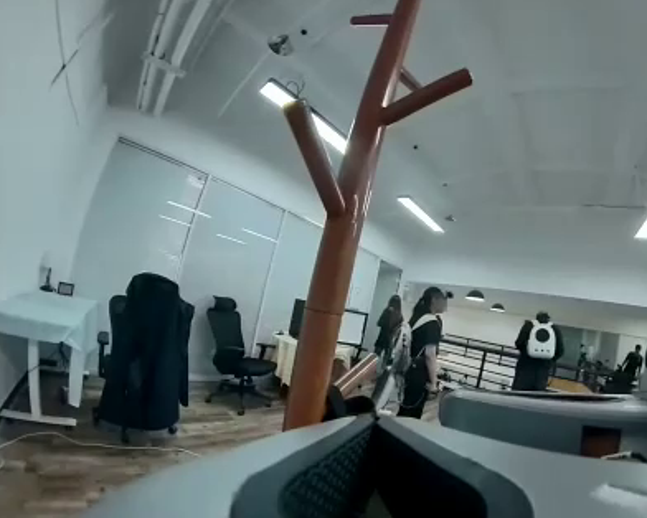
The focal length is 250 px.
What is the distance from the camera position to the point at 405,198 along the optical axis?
306.7 centimetres

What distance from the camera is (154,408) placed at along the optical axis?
4.071 ft

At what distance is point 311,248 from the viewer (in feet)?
11.818

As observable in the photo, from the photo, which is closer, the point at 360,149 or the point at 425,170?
the point at 360,149

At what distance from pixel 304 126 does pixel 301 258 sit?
11.029 feet

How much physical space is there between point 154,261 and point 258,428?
186.8 centimetres

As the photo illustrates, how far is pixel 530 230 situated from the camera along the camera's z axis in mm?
3494

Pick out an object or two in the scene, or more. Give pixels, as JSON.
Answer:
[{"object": "white desk", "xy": [33, 319]}]

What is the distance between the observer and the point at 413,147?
3.254 metres

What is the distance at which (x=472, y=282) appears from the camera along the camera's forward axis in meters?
3.944

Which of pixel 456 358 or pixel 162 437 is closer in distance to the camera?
pixel 162 437

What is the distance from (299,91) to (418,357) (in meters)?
2.970

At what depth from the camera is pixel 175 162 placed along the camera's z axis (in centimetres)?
248.1

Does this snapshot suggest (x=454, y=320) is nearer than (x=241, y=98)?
No

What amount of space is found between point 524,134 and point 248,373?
396.9cm

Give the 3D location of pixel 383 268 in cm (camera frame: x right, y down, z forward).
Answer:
(120.5, 16.9, 492.1)

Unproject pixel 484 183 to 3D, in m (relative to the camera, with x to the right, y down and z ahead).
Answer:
(2.441, -1.265, 3.357)

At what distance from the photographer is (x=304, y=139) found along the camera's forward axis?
0.166 metres
